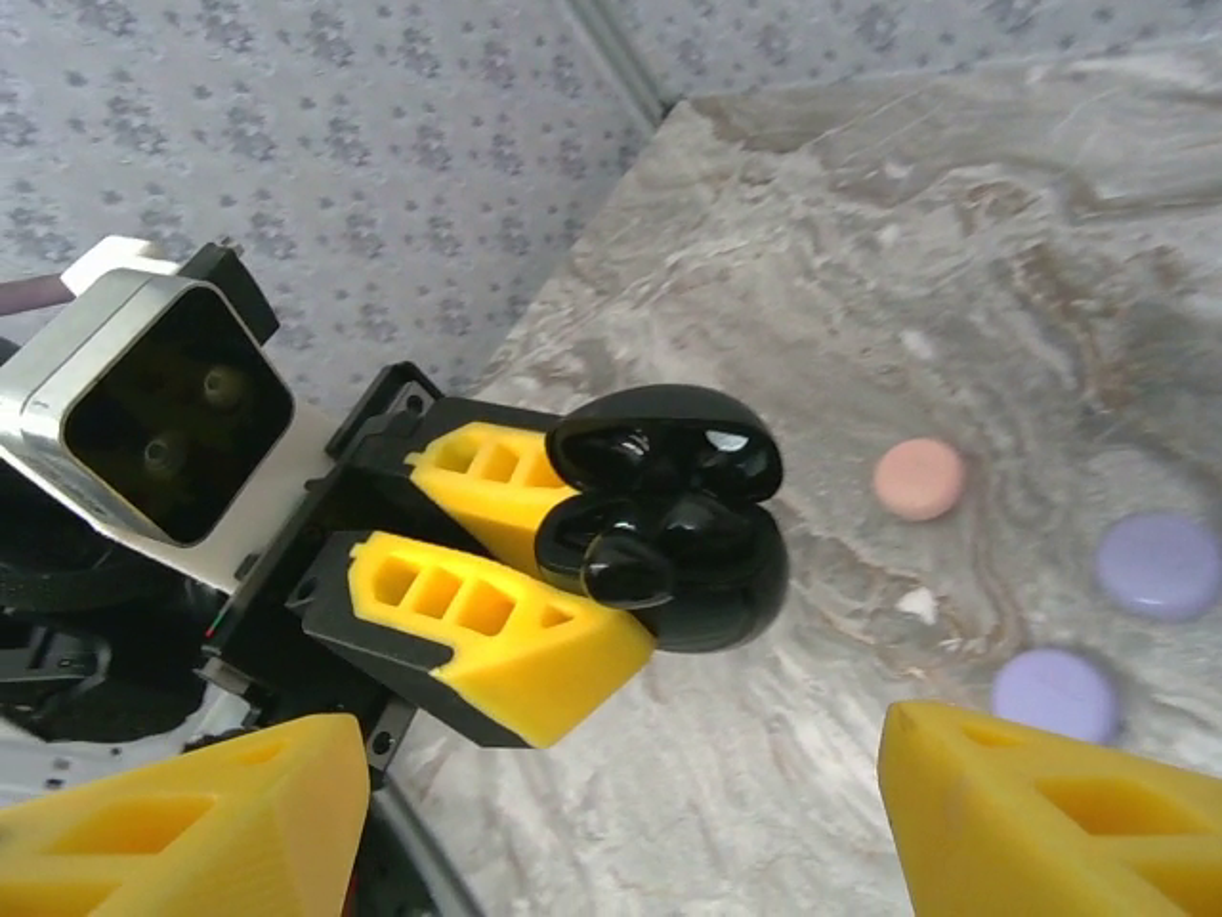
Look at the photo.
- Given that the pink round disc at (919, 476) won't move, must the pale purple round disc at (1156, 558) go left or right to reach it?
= left
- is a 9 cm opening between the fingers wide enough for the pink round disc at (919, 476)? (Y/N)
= Y
